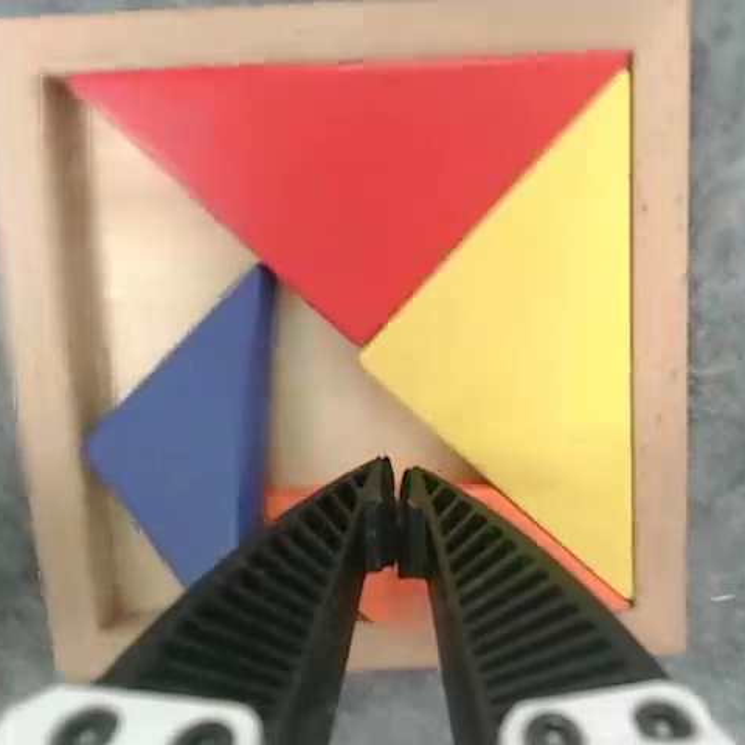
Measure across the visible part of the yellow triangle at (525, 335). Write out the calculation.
Actual span ≈ 4.6 cm
Edge pixels: (376, 336), (630, 335)
Apparent span = sqrt((630 - 376)^2 + (336 - 335)^2) = 254 px
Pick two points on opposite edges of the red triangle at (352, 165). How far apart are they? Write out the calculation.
Actual span ≈ 4.8 cm
Edge pixels: (349, 64), (360, 343)
Apparent span = sqrt((360 - 349)^2 + (343 - 64)^2) = 279 px
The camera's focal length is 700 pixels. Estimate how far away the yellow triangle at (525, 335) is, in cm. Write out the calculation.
Distance = focal length * actual span / apparent span = 700 * 4.6 / 254 = 12.7 cm
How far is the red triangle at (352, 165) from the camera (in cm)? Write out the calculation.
Distance = focal length * actual span / apparent span = 700 * 4.8 / 279 = 12.0 cm
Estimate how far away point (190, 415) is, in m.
0.128
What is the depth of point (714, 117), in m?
0.129
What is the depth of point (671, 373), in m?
0.128
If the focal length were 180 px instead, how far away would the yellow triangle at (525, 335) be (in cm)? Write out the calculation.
Distance = focal length * actual span / apparent span = 180 * 4.6 / 254 = 3.3 cm
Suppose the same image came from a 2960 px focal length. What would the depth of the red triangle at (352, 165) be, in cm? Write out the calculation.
Distance = focal length * actual span / apparent span = 2960 * 4.8 / 279 = 50.9 cm
